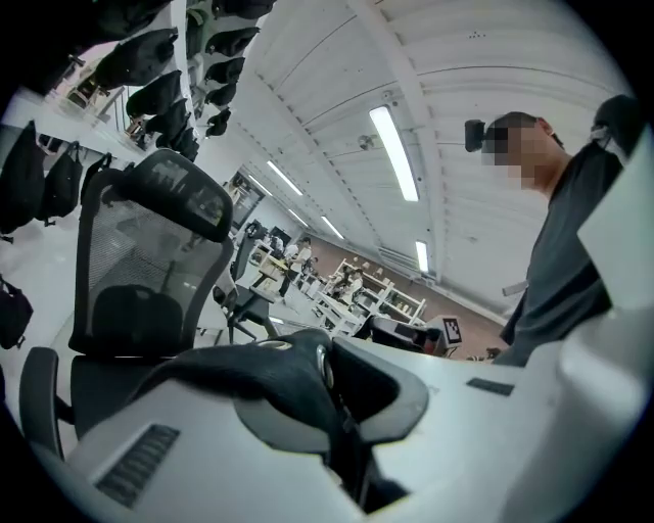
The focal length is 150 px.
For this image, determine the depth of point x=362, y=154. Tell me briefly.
I'd say 2.09m.
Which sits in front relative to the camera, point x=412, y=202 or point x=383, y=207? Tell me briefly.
Point x=412, y=202 is closer to the camera.
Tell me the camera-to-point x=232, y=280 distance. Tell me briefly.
It's roughly 1.11m from the lens.
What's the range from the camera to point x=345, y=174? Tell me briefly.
I'd say 2.78m.
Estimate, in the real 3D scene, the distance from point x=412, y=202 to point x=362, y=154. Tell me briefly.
About 1.15m.
